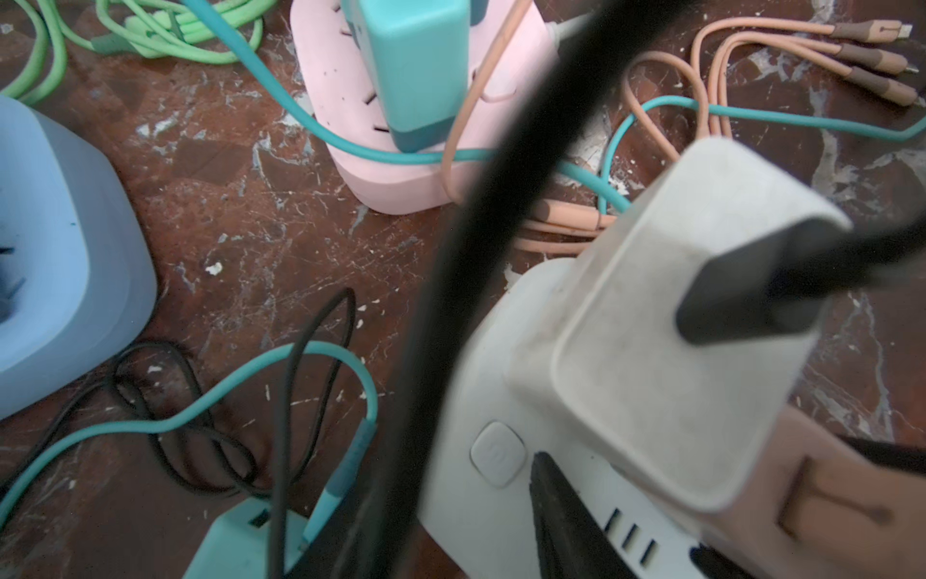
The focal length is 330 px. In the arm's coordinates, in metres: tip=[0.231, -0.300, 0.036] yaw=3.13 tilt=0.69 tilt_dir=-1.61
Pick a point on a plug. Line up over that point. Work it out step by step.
Plug: pixel (826, 501)
Where the gripper would land: (458, 472)
Gap right in the picture ≈ 0.055 m
Gap up in the picture ≈ 0.010 m (as if seen from straight overhead; perspective puts the point's pixel below the landing spot)
Picture right, in the arm's axes = (cos(yaw), sin(yaw)) = (cos(3.13), sin(3.13)) = (-1.000, 0.012)
Picture up, in the arm's axes = (-sin(yaw), cos(yaw)) = (-0.012, -1.000)
Move = gap right × picture right + gap up × picture up = 0.055 × (-1.000, 0.012) + 0.010 × (-0.012, -1.000) = (-0.055, -0.009) m
Target = tip + move = (0.231, -0.300) + (-0.055, -0.009) = (0.176, -0.309) m
Distance to move = √((-0.055)² + (-0.009)²) = 0.056 m
Lined up before the move (within 0.02 m)? 0.056 ≥ 0.02, so no
